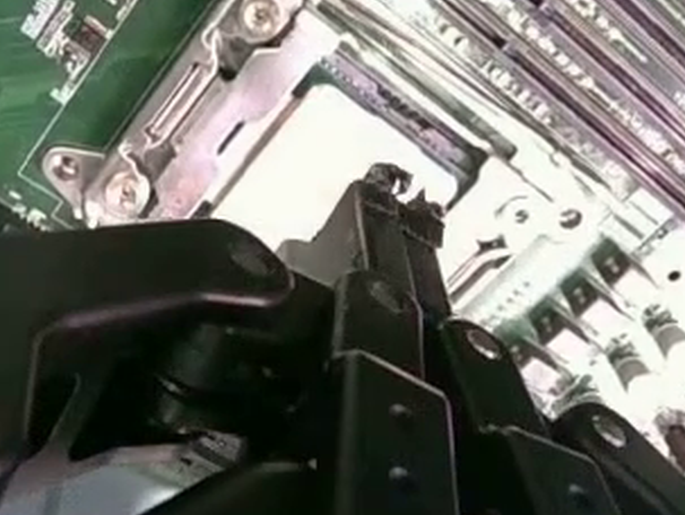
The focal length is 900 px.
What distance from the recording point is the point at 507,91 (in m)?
0.182

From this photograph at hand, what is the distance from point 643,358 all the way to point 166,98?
13.0cm

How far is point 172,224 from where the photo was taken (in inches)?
4.30

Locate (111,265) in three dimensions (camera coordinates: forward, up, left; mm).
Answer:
(97, -1, 25)

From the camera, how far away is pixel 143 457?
0.108 meters

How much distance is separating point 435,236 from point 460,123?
0.124ft

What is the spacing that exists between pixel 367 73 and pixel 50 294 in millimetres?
102

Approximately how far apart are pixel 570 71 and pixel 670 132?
26 mm

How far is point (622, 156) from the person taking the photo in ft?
0.628

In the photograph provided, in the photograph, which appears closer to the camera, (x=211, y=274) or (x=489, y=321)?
(x=211, y=274)

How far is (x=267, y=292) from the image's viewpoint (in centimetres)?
10.7

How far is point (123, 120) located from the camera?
0.594 ft

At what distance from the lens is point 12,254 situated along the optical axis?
3.57 inches

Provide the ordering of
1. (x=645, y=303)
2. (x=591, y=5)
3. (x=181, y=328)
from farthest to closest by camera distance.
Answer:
(x=645, y=303), (x=591, y=5), (x=181, y=328)

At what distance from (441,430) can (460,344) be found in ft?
0.095

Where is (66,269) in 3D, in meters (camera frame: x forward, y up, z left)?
(0.093, -0.001, 0.029)

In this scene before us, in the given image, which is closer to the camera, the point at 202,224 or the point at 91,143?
the point at 202,224

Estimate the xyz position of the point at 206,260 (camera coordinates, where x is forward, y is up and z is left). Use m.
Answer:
(0.106, 0.000, 0.016)

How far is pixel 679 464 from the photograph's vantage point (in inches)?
9.12

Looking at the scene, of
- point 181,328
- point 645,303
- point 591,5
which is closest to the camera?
point 181,328

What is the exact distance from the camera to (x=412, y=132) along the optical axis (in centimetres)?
18.3

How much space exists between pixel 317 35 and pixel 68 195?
0.063 m
